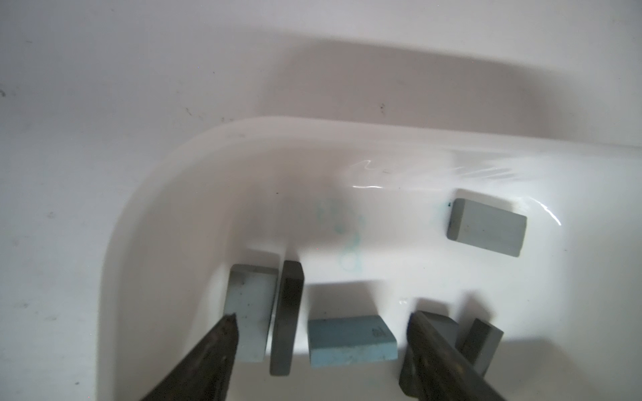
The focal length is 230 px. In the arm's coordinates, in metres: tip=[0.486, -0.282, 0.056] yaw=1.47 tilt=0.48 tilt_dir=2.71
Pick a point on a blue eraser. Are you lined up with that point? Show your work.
Blue eraser: pixel (350, 342)
Where the gripper would land: (309, 288)
Error right in the picture ≈ 0.019 m
Error up in the picture ≈ -0.020 m
Picture right, in the arm's axes = (cos(yaw), sin(yaw)) = (cos(1.47), sin(1.47)) = (0.101, 0.995)
Picture up, in the arm's axes = (-sin(yaw), cos(yaw)) = (-0.995, 0.101)
Move = error right × picture right + error up × picture up = 0.019 × (0.101, 0.995) + (-0.020) × (-0.995, 0.101) = (0.022, 0.017) m
Goal = tip + move = (0.486, -0.282) + (0.022, 0.017) = (0.508, -0.265) m
Distance to move = √(0.022² + 0.017²) = 0.028 m
Lined up (within 0.02 m)? 0.028 ≥ 0.02, so no
